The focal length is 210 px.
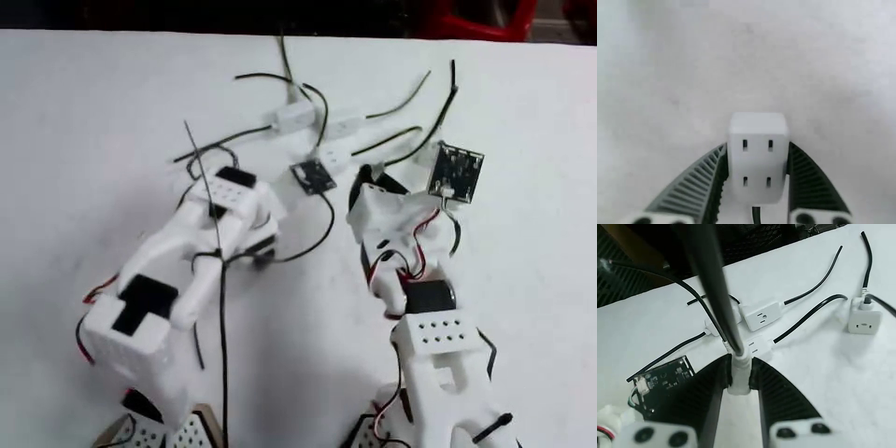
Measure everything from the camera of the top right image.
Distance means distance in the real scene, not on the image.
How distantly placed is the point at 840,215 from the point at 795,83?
0.193 feet

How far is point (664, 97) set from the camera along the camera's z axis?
10.8 centimetres

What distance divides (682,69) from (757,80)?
0.120ft

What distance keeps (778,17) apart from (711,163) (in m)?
0.07

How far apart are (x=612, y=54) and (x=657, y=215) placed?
2.90 inches

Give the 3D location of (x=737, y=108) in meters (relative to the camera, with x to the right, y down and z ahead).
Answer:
(-0.002, -0.001, 0.111)

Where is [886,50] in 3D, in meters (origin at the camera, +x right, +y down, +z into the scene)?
(0.065, -0.027, 0.097)

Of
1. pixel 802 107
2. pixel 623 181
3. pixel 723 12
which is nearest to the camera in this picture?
pixel 723 12

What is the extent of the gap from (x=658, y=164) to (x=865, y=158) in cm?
12.1

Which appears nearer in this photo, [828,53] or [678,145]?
[828,53]

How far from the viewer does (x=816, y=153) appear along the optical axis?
0.399 feet

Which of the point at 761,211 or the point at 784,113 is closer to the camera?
the point at 784,113

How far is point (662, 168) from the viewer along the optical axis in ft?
0.41

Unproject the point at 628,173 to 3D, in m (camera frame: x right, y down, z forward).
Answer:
(-0.068, 0.039, 0.128)

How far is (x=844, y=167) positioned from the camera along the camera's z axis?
126mm

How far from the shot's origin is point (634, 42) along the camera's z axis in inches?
3.77

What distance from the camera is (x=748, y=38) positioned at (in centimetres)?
9.5

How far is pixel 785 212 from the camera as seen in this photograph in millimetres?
139

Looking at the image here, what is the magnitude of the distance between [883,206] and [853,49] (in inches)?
4.19

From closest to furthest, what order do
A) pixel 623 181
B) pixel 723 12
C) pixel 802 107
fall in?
pixel 723 12
pixel 802 107
pixel 623 181

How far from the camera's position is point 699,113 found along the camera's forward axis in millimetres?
112

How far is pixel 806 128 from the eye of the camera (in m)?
0.11

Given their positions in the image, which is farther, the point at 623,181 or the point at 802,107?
the point at 623,181
